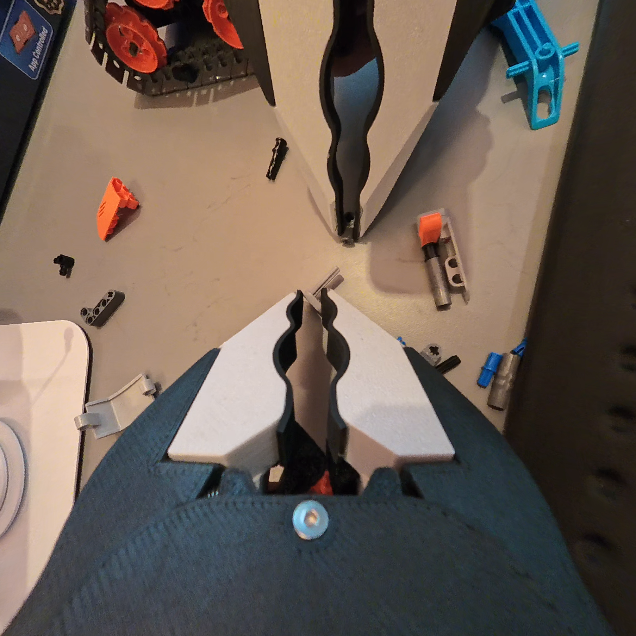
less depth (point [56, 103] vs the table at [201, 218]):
The table at [201, 218].
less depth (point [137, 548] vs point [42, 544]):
Point [137, 548].
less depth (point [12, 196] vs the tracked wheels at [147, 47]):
The tracked wheels at [147, 47].
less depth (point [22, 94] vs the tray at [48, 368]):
The tray at [48, 368].
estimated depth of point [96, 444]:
18 centimeters.
